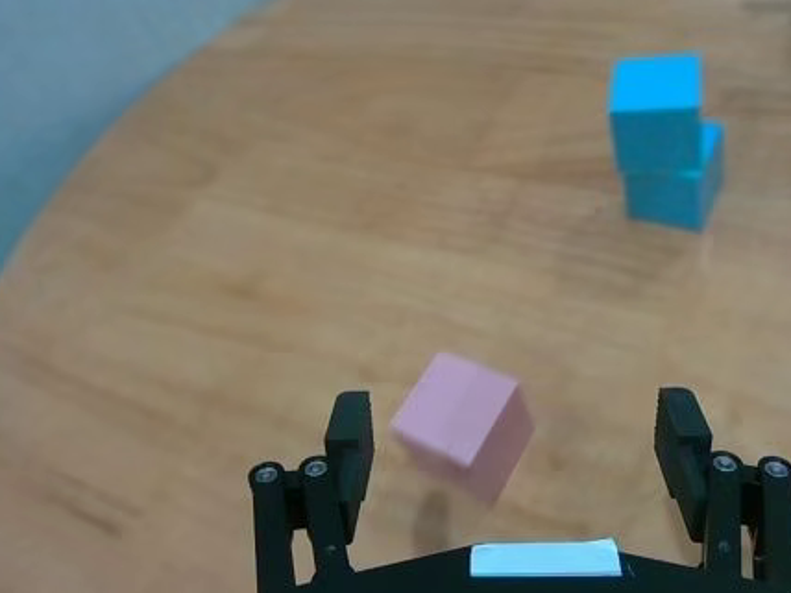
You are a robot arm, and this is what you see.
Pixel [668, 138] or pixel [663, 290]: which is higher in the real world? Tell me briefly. Of pixel [668, 138] and pixel [663, 290], pixel [668, 138] is higher.
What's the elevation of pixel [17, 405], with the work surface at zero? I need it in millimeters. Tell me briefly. Pixel [17, 405] is 0 mm above the work surface.
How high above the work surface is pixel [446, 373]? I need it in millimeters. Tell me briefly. Measured up from the work surface, pixel [446, 373] is at 31 mm.
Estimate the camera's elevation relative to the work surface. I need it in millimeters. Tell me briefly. The camera is 220 mm above the work surface.
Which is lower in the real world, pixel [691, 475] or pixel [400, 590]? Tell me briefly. Of pixel [691, 475] and pixel [400, 590], pixel [691, 475] is lower.
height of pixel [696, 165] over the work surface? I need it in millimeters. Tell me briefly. Measured up from the work surface, pixel [696, 165] is at 33 mm.
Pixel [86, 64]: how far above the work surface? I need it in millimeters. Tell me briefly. Pixel [86, 64] is 33 mm above the work surface.
